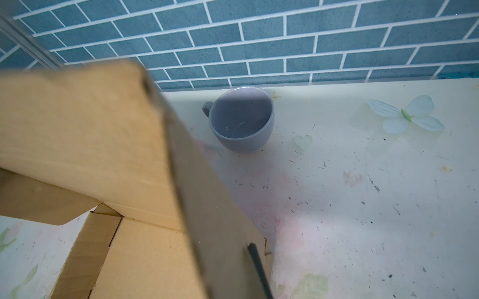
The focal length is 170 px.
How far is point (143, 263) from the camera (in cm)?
27.8
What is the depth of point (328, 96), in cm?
38.0
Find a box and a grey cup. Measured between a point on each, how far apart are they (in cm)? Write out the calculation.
Box: at (97, 144), depth ≈ 5.9 cm
Grey cup: at (240, 114), depth ≈ 36.7 cm
Difference across the image ≈ 9.2 cm
Depth difference = 36.7 − 5.9 = 30.8 cm
Straight-line distance = √(difference across the image² + depth difference²) = √(9.2² + 30.8²) = 32.1 cm
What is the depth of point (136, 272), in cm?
27.3
